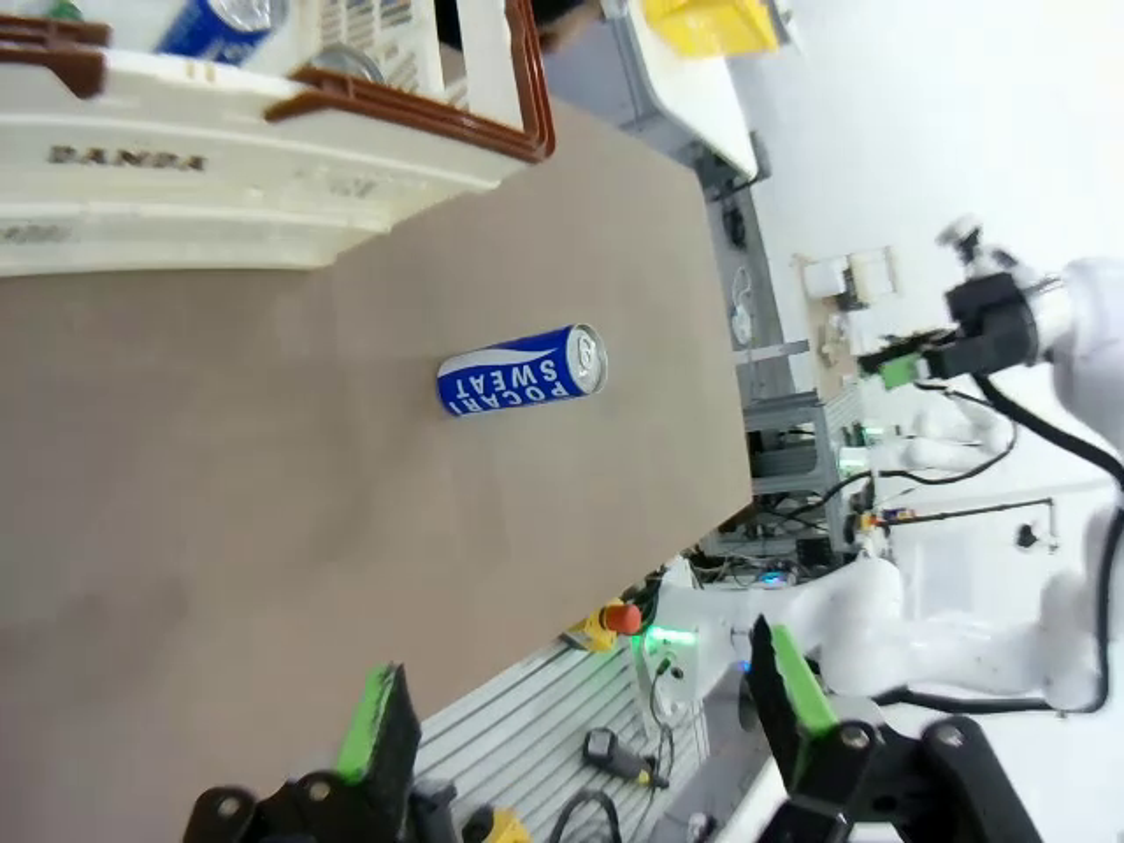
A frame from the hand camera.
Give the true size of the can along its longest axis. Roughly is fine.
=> 14 cm.
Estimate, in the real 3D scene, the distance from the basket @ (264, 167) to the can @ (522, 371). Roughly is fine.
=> 24 cm.
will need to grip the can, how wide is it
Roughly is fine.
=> 5 cm.
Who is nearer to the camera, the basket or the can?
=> The basket.
